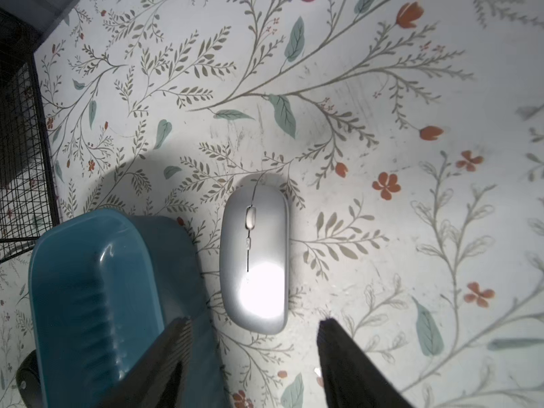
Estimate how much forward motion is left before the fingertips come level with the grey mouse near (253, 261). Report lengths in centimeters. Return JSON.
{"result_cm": 7.3}
